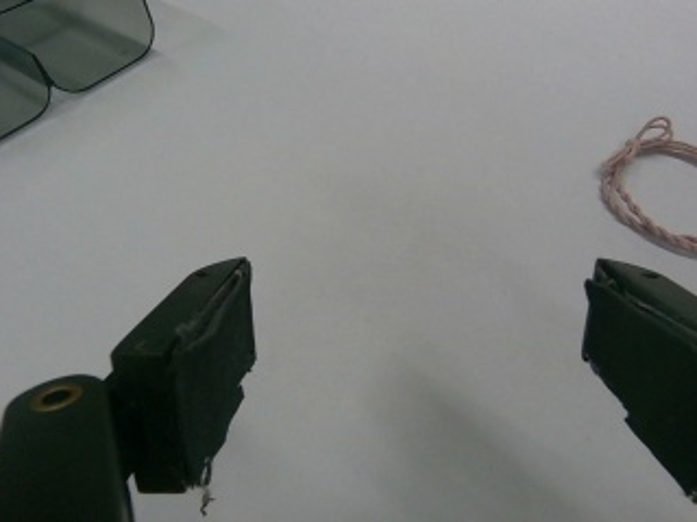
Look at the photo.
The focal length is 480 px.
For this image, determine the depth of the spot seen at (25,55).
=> Close to 0.214 m.
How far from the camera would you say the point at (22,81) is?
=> The camera is 0.233 m from the point at (22,81).
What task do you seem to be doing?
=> Possibly picking up or moving a cord
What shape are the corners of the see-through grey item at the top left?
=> Its corners are rounded.
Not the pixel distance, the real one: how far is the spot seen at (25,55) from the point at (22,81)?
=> About 0.024 m, straight-line.
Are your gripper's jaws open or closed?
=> Open, wide apart
